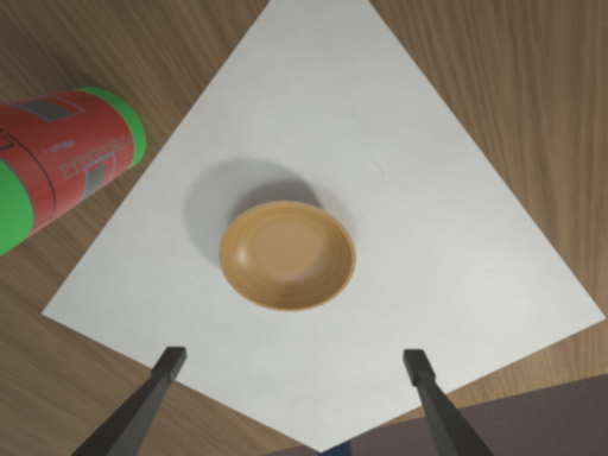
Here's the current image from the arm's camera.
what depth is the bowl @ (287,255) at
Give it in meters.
0.25 m.
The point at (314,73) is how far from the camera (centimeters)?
18 cm.
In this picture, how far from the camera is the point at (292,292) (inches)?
10 in.
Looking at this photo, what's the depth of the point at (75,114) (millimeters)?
152 mm.
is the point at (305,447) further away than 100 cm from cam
Yes.
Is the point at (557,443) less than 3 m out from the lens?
Yes.
